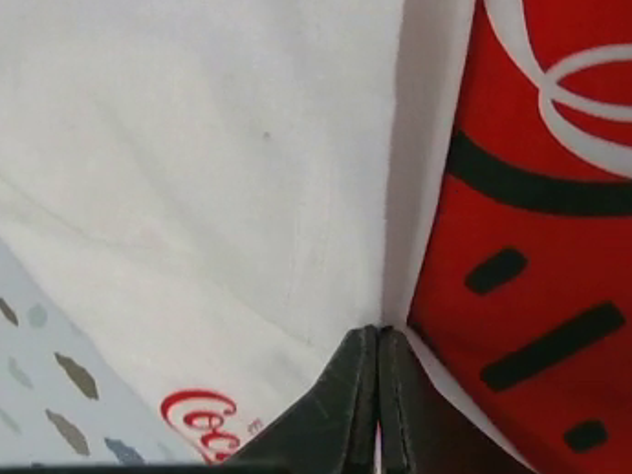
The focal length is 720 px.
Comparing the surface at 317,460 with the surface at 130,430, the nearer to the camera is the surface at 317,460.
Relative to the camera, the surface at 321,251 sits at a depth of 15cm.
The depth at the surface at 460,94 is 13cm.
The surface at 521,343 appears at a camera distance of 15cm.
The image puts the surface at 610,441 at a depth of 14cm.
